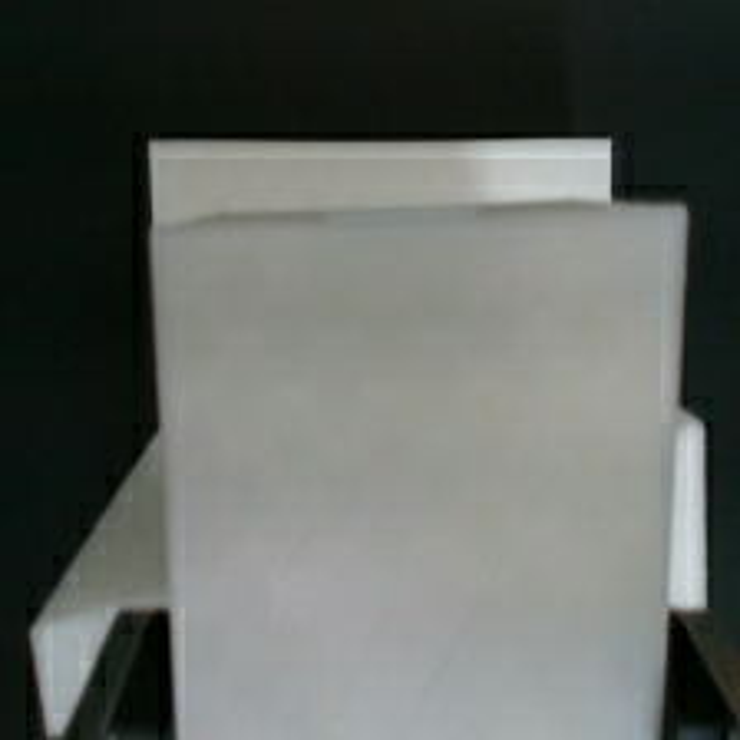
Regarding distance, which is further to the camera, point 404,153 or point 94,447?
point 94,447

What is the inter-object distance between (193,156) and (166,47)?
42mm

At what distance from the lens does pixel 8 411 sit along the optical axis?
21.2cm

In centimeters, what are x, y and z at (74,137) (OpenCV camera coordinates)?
(-11.7, -5.0, 20.4)

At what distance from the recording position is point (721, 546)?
25.2cm

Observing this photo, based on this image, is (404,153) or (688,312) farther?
(688,312)

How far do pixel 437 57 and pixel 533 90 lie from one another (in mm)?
42

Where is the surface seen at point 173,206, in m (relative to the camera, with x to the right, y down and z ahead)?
(-0.070, -0.031, 0.183)

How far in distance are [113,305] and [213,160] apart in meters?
0.064

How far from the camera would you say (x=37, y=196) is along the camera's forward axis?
205 millimetres

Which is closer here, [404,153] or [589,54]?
[404,153]

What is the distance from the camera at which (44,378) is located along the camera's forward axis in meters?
0.212

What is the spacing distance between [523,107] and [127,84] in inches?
6.33

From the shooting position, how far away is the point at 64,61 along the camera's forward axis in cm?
20.1

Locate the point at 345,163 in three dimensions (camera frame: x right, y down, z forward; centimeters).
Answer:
(-1.1, -4.1, 18.7)

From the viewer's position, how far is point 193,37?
0.675 feet

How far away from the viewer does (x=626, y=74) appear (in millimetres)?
225

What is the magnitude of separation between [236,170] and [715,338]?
0.215m

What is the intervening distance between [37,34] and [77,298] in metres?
0.058

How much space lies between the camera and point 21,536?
0.217 m

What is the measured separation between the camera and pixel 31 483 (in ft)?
0.708
